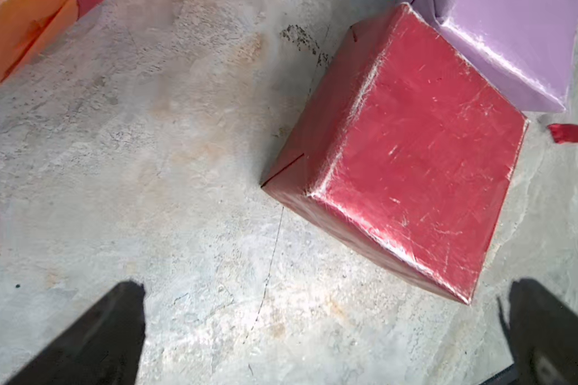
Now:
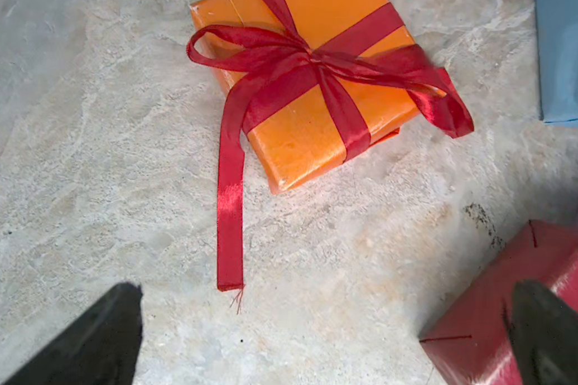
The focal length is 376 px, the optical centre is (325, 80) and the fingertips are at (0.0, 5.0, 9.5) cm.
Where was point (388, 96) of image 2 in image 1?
out of view
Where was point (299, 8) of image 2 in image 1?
out of view
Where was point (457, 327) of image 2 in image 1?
[291, 152]
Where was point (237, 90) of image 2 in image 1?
out of view
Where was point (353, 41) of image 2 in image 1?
out of view
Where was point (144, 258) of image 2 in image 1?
out of view
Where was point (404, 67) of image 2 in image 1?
out of view
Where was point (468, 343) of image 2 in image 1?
[302, 161]
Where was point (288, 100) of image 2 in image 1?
out of view
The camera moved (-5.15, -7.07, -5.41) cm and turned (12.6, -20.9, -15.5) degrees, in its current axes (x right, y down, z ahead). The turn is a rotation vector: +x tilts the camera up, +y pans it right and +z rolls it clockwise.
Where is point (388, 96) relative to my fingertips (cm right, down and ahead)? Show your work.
Same point in image 1: out of view, so can't triangulate
Depth by eye ≈ 26.2 cm
Right of the camera = (x - centre x) · depth / focal length = (388 - 325) · 26.2 / 376 = 4.4 cm
Down from the camera = (y - centre y) · depth / focal length = (96 - 80) · 26.2 / 376 = 1.1 cm
Offset = (right, down, depth) - fingertips = (4.4, 1.1, 26.2) - (0.0, 5.0, 9.5) = (4.4, -3.9, 16.7) cm
Is that point where the fingertips would close? no
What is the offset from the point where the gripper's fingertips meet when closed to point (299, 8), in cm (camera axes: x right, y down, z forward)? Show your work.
Same point in image 1: out of view, so can't triangulate
Depth by eye ≈ 26.9 cm
Right of the camera ≈ -1.9 cm
Down from the camera ≈ -4.9 cm
Offset = (right, down, depth) - fingertips = (-1.9, -4.9, 26.9) - (0.0, 5.0, 9.5) = (-1.9, -9.9, 17.4) cm
Is that point where the fingertips would close? no
